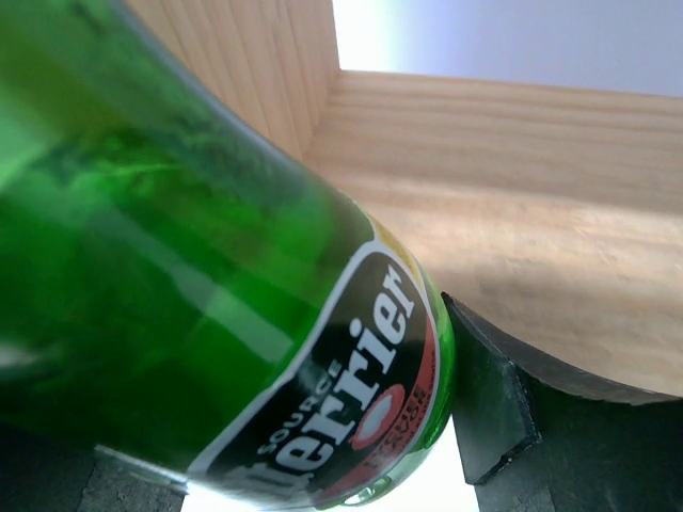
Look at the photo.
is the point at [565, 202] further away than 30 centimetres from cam No.
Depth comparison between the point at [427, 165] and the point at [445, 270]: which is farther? point at [427, 165]
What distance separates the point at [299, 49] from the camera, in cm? 22.2
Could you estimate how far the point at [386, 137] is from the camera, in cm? 26.9
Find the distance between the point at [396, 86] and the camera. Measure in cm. 29.2
